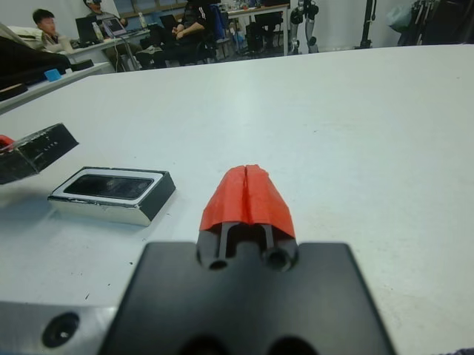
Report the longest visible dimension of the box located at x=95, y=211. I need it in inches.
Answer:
4.4in end to end.
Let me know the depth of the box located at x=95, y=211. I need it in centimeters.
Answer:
Somewhere near 18.7cm.
